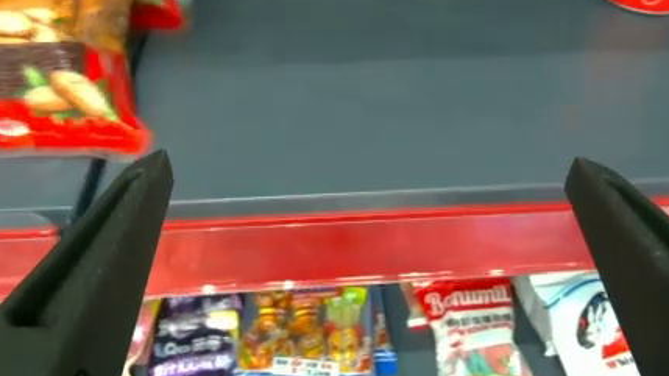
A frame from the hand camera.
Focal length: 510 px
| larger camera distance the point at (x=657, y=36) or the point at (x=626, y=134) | point at (x=657, y=36) |
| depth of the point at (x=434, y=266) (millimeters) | 254 |
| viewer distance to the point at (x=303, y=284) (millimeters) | 257 |
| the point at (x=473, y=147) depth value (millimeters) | 272 |
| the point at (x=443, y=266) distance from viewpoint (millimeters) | 255 |
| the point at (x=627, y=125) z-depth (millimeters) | 286 |
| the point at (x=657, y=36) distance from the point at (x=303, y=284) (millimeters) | 297 |
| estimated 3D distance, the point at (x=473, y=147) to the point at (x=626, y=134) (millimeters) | 87 |
